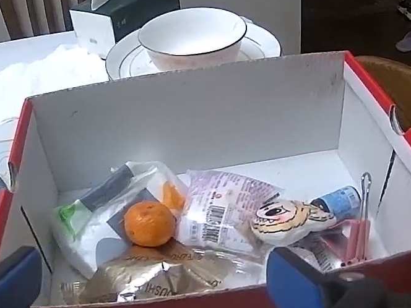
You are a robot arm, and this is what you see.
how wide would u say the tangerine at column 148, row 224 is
Around 3.8 centimetres across.

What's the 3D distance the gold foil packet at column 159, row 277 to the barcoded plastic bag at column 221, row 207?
I get 7.3 centimetres.

